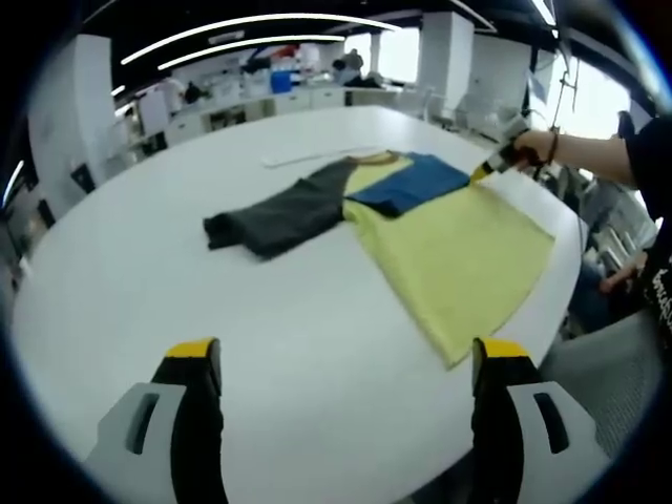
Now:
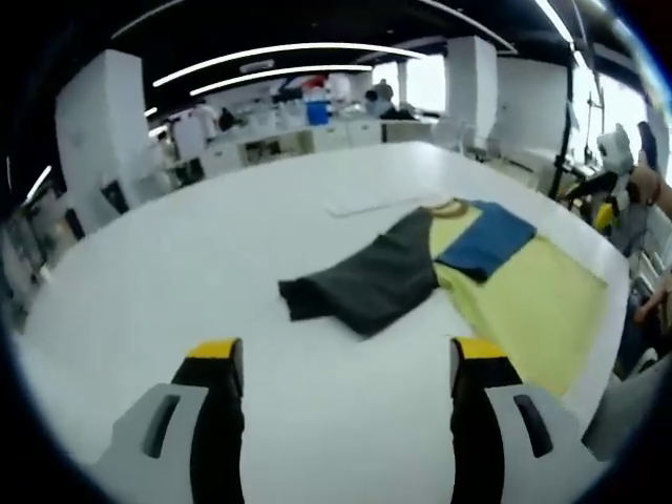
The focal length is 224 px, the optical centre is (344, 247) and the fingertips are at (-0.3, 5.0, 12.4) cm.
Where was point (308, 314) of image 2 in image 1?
[224, 243]
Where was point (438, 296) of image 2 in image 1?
[342, 228]
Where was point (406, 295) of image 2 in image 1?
[307, 224]
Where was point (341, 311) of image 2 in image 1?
[246, 238]
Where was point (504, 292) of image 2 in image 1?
[416, 227]
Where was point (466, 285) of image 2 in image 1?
[373, 219]
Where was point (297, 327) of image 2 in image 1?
[213, 255]
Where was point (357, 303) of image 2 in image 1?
[260, 231]
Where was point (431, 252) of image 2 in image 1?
[344, 191]
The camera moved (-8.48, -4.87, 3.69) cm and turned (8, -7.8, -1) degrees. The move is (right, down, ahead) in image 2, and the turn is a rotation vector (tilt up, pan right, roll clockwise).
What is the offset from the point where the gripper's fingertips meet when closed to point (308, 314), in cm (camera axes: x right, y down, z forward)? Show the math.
Match in image 1: (224, 243)
Lens distortion: too large to triangulate
Depth: about 26.1 cm
Right of the camera: about -4.4 cm
Down from the camera: about 8.1 cm
Offset = (right, down, depth) - fingertips = (-4.4, 8.1, 26.1) - (-0.3, 5.0, 12.4) = (-4.1, 3.1, 13.7) cm
Between the fingers? no
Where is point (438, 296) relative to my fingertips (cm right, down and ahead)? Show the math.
Match in image 1: (342, 228)
Lens distortion: too large to triangulate
Depth: about 27.1 cm
Right of the camera: about 12.3 cm
Down from the camera: about 6.5 cm
Offset = (right, down, depth) - fingertips = (12.3, 6.5, 27.1) - (-0.3, 5.0, 12.4) = (12.6, 1.5, 14.7) cm
Between the fingers? no
